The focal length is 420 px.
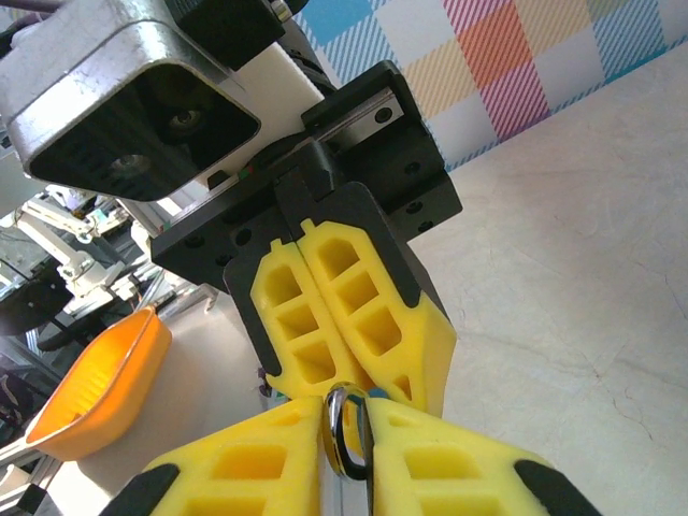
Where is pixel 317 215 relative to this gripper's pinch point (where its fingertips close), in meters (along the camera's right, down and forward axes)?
(-0.008, -0.048, 0.030)

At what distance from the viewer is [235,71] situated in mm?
104

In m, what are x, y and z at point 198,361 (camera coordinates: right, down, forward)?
(-0.208, 0.152, 0.625)

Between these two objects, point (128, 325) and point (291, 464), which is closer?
point (291, 464)

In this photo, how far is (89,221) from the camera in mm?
1139

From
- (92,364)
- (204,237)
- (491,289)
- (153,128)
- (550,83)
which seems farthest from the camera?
(92,364)

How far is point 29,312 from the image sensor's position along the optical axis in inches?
53.08

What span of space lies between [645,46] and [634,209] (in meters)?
0.39

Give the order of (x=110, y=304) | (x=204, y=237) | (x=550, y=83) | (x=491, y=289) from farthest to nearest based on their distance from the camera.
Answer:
(x=110, y=304) → (x=550, y=83) → (x=491, y=289) → (x=204, y=237)

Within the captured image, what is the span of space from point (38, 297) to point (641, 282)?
5.021 ft

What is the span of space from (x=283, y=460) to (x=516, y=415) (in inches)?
11.06

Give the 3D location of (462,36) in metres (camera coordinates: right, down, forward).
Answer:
(0.178, -0.322, 0.603)

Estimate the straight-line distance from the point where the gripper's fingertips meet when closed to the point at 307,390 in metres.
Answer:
0.03

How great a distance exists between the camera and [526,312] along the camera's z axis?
1.208ft

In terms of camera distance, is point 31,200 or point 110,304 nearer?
point 31,200

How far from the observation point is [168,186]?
114mm

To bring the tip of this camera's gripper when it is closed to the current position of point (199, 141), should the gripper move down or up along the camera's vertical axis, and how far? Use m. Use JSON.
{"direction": "up", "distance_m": 0.064}

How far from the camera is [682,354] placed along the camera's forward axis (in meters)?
0.27

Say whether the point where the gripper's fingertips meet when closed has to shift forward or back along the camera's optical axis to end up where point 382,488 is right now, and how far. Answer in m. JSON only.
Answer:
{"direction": "back", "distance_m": 0.032}

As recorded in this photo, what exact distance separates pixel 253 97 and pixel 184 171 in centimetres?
3.2

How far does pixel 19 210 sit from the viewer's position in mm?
1102

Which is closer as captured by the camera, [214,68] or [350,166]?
[214,68]

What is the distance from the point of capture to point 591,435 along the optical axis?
265mm

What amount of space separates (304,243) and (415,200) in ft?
0.18

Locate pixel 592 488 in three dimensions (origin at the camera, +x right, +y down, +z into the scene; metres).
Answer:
(0.148, 0.134, 0.244)

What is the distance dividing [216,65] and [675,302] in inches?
13.72

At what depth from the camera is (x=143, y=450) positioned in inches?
20.60
